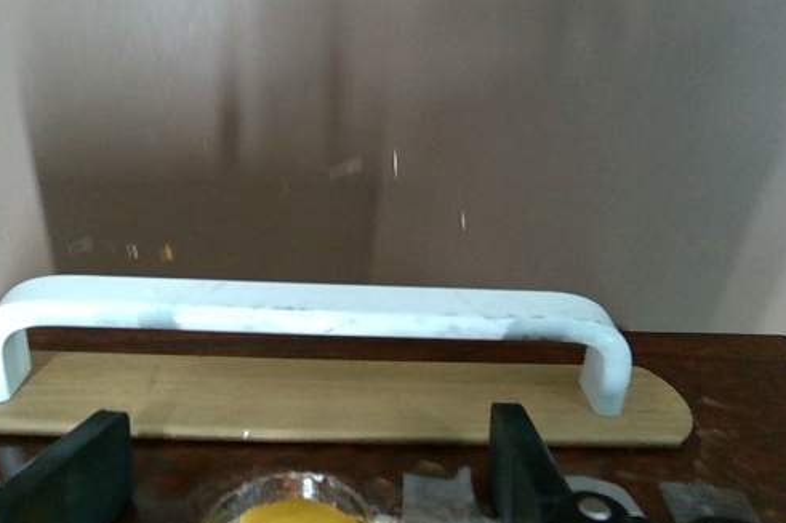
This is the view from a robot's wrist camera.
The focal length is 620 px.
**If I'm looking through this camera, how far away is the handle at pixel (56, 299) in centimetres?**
Around 16.5 centimetres

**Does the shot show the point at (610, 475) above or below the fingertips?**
Below

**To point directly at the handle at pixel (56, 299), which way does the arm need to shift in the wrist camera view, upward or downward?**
Up

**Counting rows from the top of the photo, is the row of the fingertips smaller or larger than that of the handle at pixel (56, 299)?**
Larger

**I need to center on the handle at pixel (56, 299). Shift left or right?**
Left

